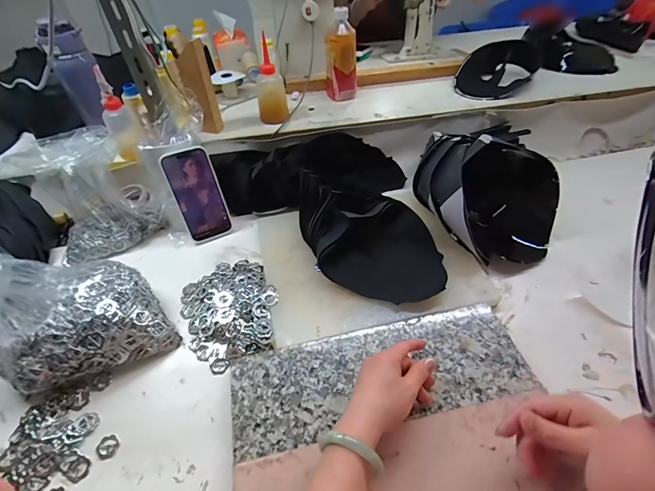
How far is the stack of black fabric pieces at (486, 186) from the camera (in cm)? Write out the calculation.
Opposite edges: (412, 191), (559, 191)
True span across the view ≈ 25.8 cm
Span in the image = 559 − 412 = 147 px
Focal length ≈ 340 px
Distance from the camera = focal length × true span / span in the image = 340 × 25.8 / 147 = 59.7 cm
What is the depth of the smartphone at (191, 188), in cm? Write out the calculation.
Opposite edges: (180, 151), (215, 237)
True span across the view ≈ 16.8 cm
Span in the image = √((215 − 180)² + (237 − 151)²) = 93 px
Distance from the camera = focal length × true span / span in the image = 340 × 16.8 / 93 = 61.4 cm
